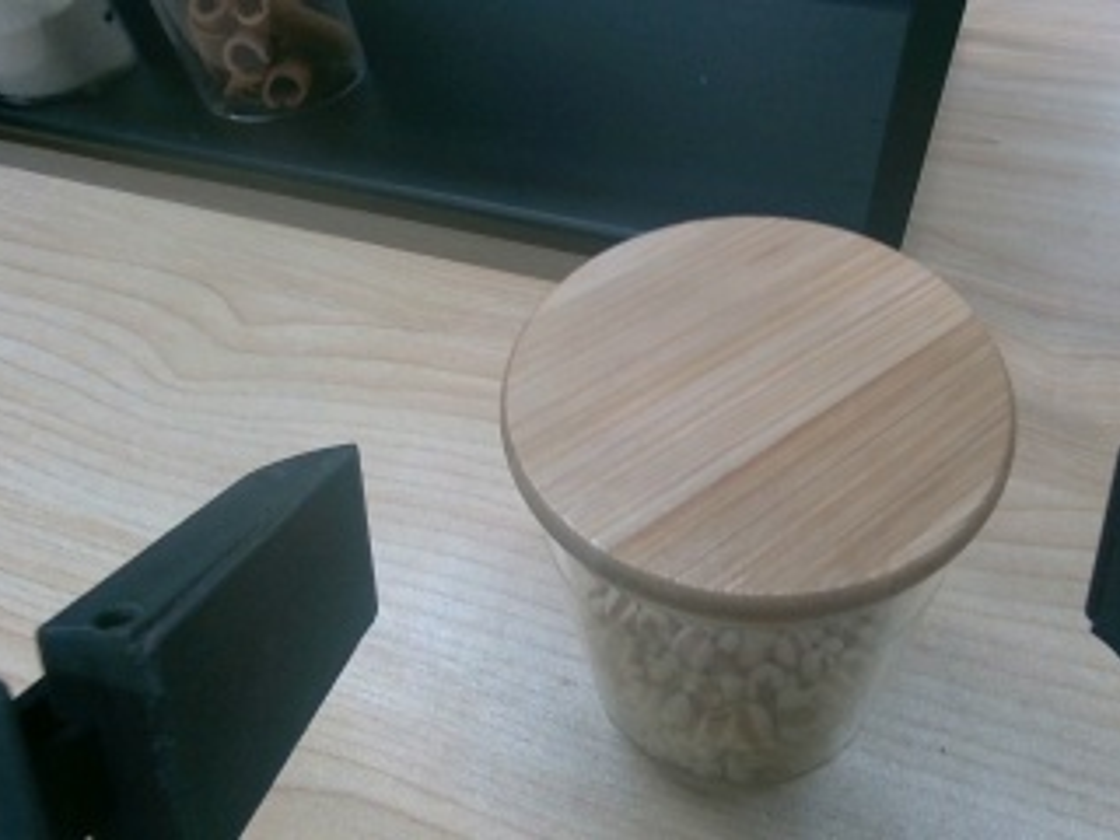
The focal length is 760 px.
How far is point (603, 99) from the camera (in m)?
0.28
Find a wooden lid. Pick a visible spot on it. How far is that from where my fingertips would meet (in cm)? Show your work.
Where the fingertips would meet: at (721, 465), depth ≈ 11.2 cm
Wooden lid: at (757, 393), depth ≈ 9.5 cm
Ahead = object depth - fingertip depth = 9.5 - 11.2 = -1.7 cm
Right of the fingertips ≈ 0.3 cm
Down from the fingertips ≈ -1.0 cm
Straight-line distance = √(ahead² + right² + down²) = √((-1.7)² + 0.3² + (-1.0)²) = 2.0 cm
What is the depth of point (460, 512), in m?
0.18
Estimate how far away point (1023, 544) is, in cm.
17.2
